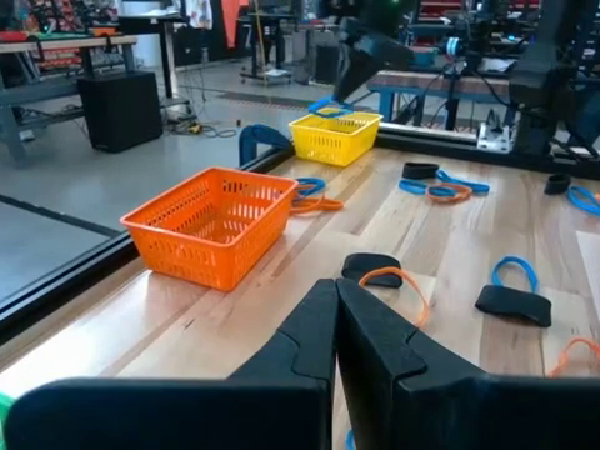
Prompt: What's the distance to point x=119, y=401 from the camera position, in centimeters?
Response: 3.5 cm

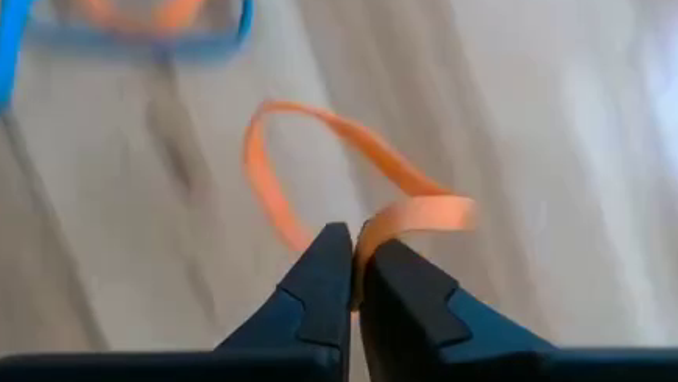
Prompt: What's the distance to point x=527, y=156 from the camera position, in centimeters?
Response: 18.6 cm

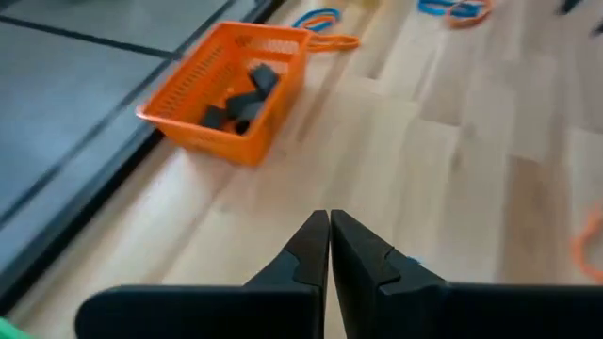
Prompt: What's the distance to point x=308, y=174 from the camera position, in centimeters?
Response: 27.5 cm

